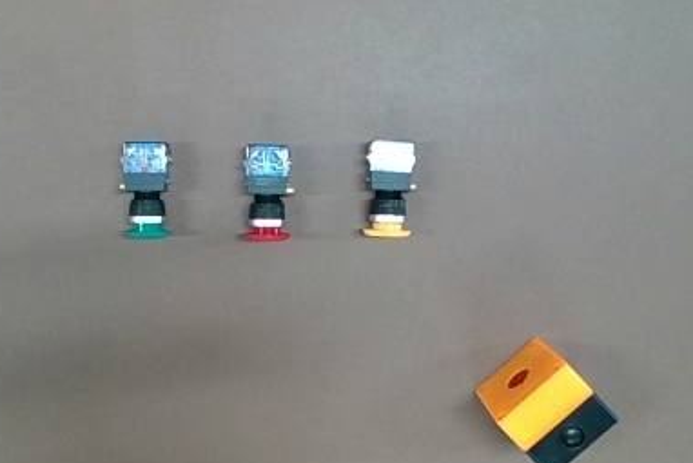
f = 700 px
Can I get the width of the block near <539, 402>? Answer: The block near <539, 402>: about 9.1 centimetres.
